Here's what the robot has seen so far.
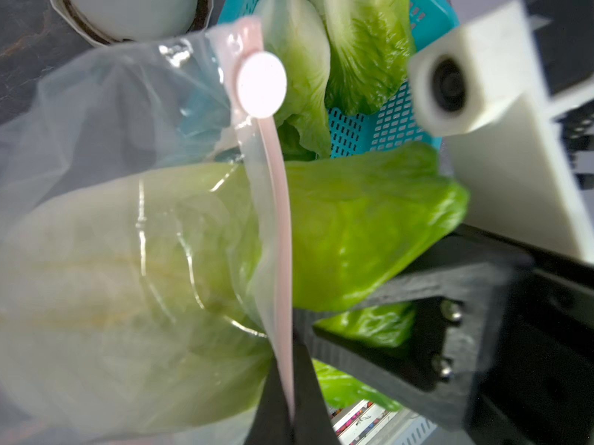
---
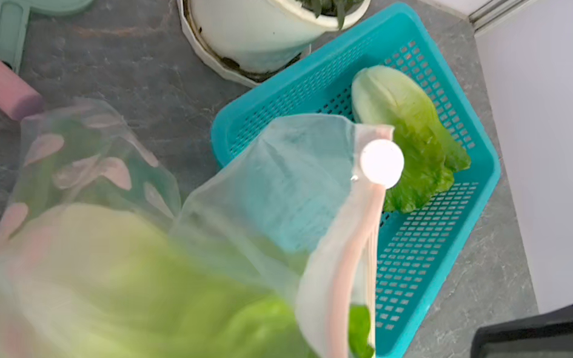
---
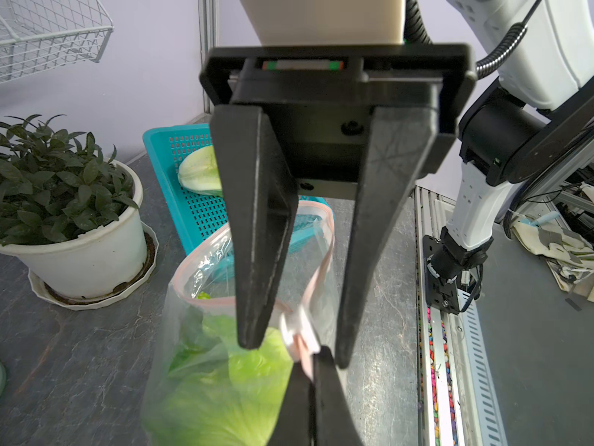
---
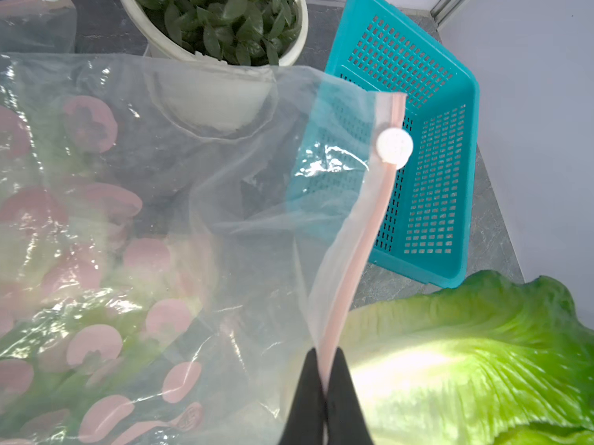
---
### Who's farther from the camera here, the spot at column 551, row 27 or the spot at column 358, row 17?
The spot at column 551, row 27 is more distant.

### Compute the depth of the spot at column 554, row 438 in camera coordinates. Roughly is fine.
0.13 meters or so.

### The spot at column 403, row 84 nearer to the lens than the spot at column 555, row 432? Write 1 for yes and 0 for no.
0

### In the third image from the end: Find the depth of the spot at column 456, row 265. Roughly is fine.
Depth: 0.60 meters.

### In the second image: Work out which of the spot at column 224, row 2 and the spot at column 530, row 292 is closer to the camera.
The nearer one is the spot at column 224, row 2.

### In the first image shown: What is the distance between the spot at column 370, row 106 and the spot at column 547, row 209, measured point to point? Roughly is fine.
It comes to 0.27 meters.

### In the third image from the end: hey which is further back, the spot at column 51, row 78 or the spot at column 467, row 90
The spot at column 467, row 90 sits farther back.

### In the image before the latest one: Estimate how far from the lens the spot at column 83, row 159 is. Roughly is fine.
It's about 0.32 meters away.

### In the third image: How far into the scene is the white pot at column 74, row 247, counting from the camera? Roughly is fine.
That's 0.30 meters.

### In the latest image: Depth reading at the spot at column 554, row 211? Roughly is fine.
It's about 0.50 meters away.

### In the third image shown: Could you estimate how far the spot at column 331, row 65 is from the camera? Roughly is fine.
0.08 meters or so.

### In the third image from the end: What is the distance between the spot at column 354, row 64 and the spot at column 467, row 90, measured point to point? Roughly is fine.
Somewhere around 0.35 meters.

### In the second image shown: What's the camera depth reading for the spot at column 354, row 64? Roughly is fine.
Approximately 0.51 meters.

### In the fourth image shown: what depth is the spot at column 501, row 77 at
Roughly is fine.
About 0.53 meters.

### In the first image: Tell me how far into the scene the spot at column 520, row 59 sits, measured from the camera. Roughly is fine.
That's 0.07 meters.

